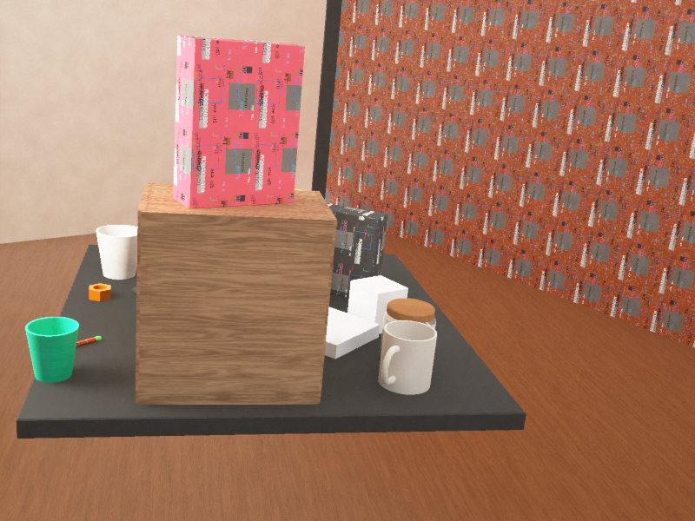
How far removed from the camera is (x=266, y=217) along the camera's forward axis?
1.044 metres

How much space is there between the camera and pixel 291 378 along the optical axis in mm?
1125

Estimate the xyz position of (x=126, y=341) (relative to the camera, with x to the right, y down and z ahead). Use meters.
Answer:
(-0.368, 0.135, 1.292)

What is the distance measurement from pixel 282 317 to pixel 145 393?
22.1 centimetres

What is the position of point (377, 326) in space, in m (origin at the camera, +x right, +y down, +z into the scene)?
(0.054, 0.118, 1.394)

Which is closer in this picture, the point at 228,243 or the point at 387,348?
the point at 228,243

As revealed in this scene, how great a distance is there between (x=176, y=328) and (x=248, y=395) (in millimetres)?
147

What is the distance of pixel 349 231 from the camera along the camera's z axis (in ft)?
5.098

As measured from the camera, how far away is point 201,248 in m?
1.042

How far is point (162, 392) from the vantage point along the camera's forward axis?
3.597 feet

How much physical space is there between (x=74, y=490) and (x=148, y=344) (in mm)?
1559

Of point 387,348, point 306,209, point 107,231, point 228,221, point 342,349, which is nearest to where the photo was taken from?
point 228,221

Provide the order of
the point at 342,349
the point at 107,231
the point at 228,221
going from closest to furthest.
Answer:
1. the point at 228,221
2. the point at 342,349
3. the point at 107,231

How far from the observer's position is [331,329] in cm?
135.6

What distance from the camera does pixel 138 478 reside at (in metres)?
2.487

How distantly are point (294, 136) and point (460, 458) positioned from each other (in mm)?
1954

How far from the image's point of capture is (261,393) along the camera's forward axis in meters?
1.124

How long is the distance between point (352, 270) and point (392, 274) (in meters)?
0.214

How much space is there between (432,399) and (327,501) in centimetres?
139.5

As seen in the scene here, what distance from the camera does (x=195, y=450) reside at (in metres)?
2.672

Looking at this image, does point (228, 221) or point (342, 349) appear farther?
point (342, 349)

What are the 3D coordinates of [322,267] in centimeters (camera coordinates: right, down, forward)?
(-3.4, 0.9, 108.0)

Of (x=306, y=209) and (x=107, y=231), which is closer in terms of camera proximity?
(x=306, y=209)
